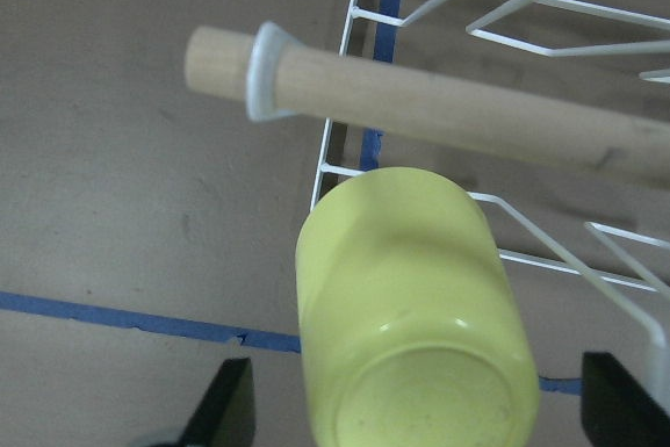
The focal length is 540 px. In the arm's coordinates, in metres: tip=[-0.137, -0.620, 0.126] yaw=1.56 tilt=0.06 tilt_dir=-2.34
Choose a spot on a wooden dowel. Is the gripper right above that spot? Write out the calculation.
Wooden dowel: at (465, 109)
Going straight down, the gripper lands at: (414, 371)
Offset right in the picture ≈ 0.009 m
Offset up in the picture ≈ 0.074 m
Picture right, in the arm's axes = (cos(yaw), sin(yaw)) = (cos(1.56), sin(1.56)) = (0.011, 1.000)
Picture up, in the arm's axes = (-sin(yaw), cos(yaw)) = (-1.000, 0.011)
Move = offset right · picture right + offset up · picture up = 0.009 · (0.011, 1.000) + 0.074 · (-1.000, 0.011) = (-0.074, 0.010) m
New position = tip + move = (-0.137, -0.620) + (-0.074, 0.010) = (-0.211, -0.610) m
Length of the move = √((-0.074)² + 0.010²) = 0.075 m
Lined up (within 0.02 m)? 0.075 ≥ 0.02, so no
